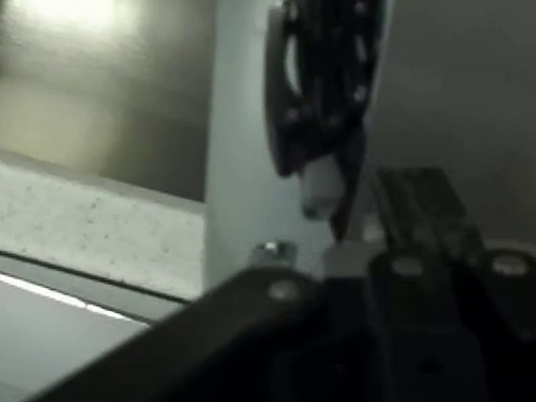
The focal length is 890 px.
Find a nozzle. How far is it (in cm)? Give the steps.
Location: (250, 63)
Edges: (213, 69), (377, 85)
Span in the image = sqrt((377 - 213)^2 + (85 - 69)^2) = 165 px
Physical span ≈ 2.6 cm
Depth = focal length * physical span / span in the image = 890 * 2.6 / 165 = 14.0 cm
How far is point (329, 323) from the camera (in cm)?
12.3
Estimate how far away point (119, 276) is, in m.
0.320
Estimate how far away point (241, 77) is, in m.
0.136
